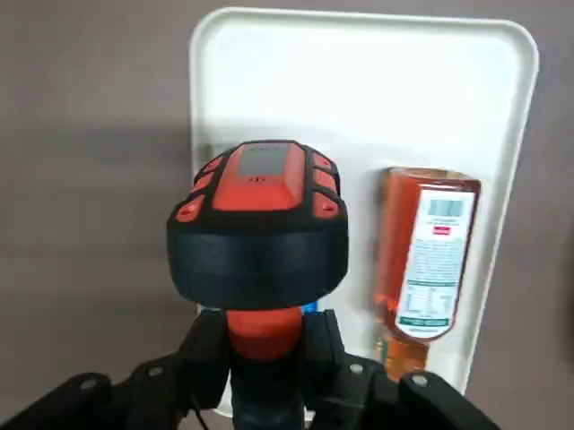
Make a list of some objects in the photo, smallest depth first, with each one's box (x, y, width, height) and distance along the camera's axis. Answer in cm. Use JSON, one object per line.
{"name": "amber bottle", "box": [374, 168, 107, 211], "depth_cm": 24.3}
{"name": "white tray", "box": [190, 8, 348, 383], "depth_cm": 27.7}

